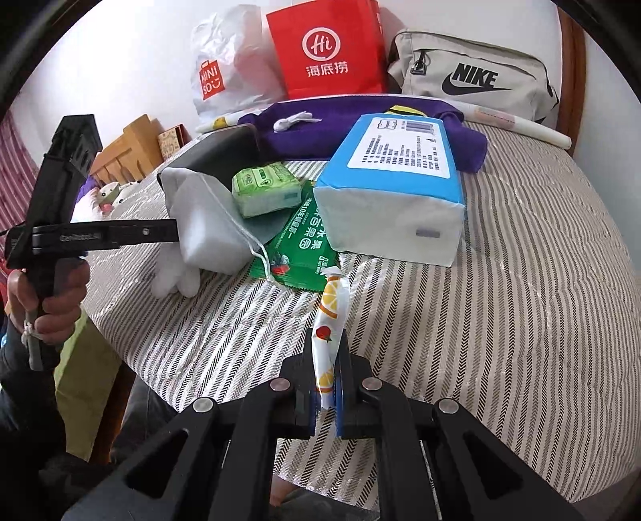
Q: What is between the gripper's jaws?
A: A slim white packet with fruit pictures
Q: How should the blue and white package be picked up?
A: Grip it gently by its sides so the soft wrapping isn't crushed or torn.
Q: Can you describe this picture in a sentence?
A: A hand-held gripper is in front of a striped padded surface with packets, a blue and white package, purple fabric and several bags on it, while a person's hand holds another black device on the left.
Q: Along the viewing direction, how far away is the point at [208, 228]? Tell me briefly.
A: Roughly 15.6 cm.
